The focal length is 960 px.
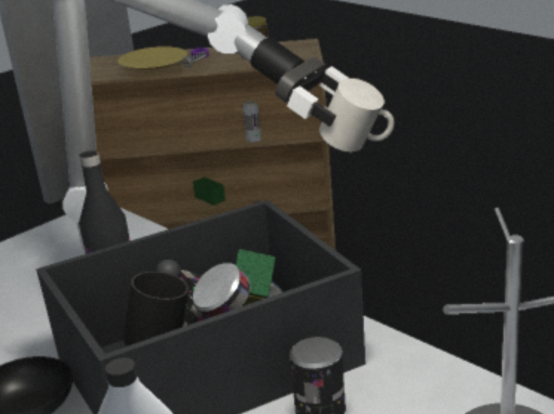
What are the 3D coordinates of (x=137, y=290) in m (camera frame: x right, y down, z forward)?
(-0.204, 0.122, 1.407)

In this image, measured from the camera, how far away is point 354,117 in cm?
158.2

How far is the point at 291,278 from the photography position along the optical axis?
5.285ft

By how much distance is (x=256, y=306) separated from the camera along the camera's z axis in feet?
4.358

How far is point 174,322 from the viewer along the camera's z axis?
142.5 centimetres

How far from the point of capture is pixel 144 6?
5.233 ft

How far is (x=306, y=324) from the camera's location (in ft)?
4.536

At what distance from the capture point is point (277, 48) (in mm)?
1647

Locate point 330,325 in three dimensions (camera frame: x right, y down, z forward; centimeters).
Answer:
(7.9, 17.6, 140.5)

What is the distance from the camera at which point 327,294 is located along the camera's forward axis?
1381 mm

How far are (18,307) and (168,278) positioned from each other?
39.2 cm
